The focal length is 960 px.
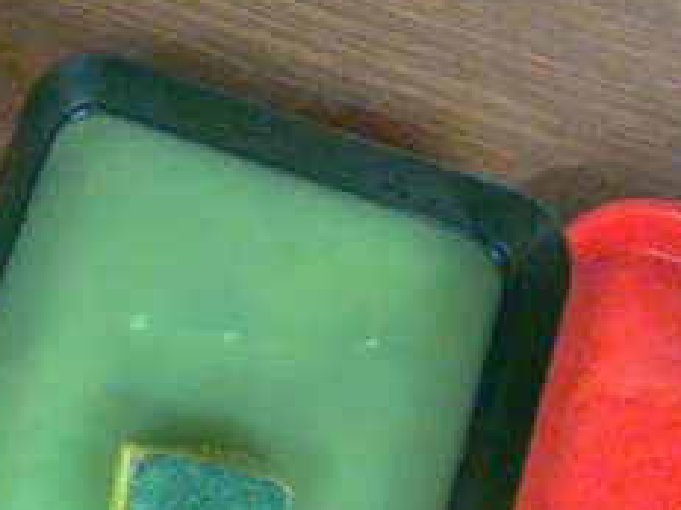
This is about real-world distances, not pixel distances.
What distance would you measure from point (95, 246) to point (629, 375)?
199 mm

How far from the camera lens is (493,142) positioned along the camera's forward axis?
1.287 feet

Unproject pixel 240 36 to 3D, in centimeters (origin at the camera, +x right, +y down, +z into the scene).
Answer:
(-4.0, -8.5, 37.5)

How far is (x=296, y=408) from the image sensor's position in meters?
0.342

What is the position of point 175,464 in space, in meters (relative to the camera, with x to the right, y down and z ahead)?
(-0.054, 0.068, 0.307)

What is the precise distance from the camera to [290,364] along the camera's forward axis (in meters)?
0.345

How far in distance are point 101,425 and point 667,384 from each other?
0.206m

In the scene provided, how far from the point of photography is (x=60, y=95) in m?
0.323

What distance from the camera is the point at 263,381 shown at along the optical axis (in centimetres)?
34.1

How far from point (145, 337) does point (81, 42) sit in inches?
4.65

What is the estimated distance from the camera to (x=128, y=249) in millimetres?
338

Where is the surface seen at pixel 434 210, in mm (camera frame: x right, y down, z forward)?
(31, -16, 362)

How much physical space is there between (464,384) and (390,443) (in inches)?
1.37

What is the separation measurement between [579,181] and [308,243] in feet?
0.365

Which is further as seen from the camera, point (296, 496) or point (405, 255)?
point (405, 255)

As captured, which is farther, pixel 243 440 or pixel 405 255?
pixel 405 255

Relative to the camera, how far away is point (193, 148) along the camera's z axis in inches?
13.88

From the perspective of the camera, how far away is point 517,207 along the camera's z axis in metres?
0.343

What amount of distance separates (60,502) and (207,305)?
0.282ft

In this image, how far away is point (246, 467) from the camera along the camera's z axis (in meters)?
0.331
